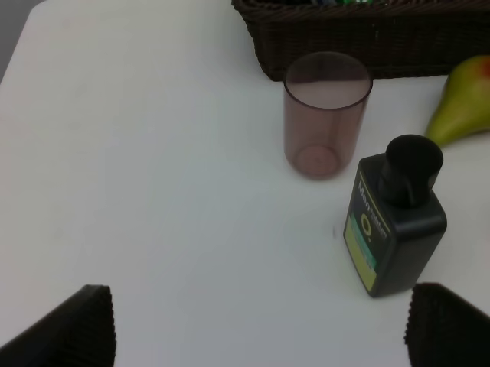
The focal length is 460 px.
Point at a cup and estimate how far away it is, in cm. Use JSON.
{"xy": [328, 114], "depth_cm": 33.7}
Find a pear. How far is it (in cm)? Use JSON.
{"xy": [462, 103], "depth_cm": 39.9}
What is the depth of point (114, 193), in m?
0.405
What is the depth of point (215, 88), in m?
0.482
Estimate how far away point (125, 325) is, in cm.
33.9
